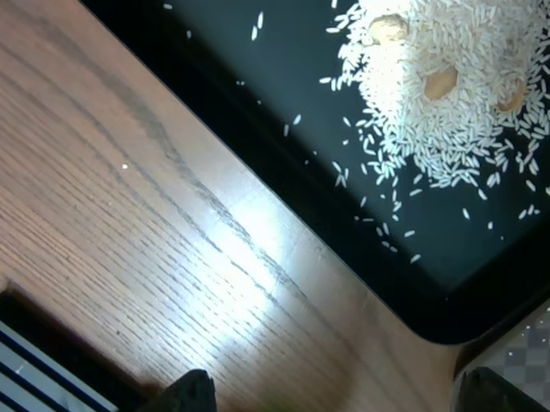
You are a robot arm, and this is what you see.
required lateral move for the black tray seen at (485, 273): right
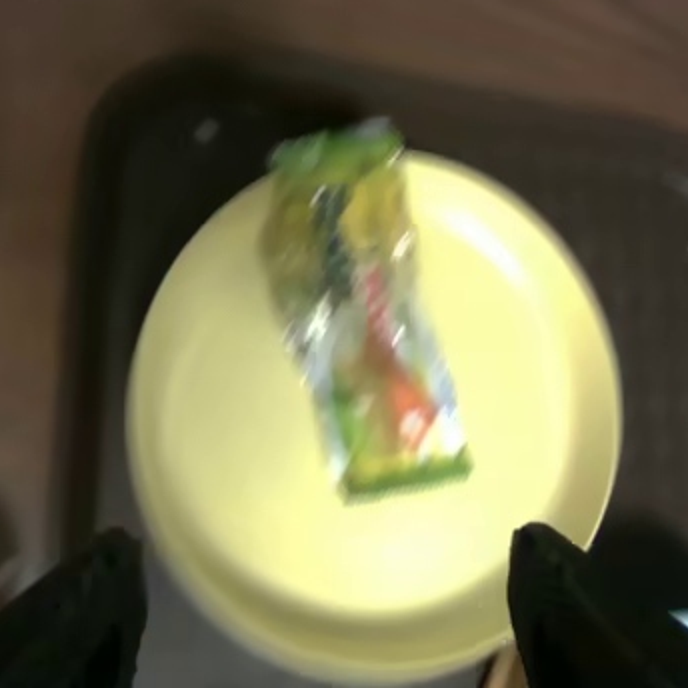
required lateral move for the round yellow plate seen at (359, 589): right
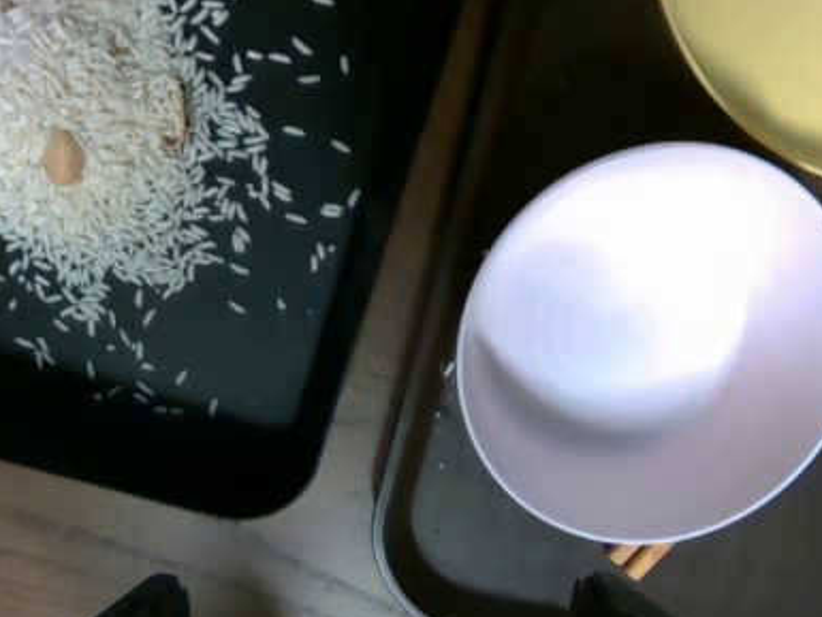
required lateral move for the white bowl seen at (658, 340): right
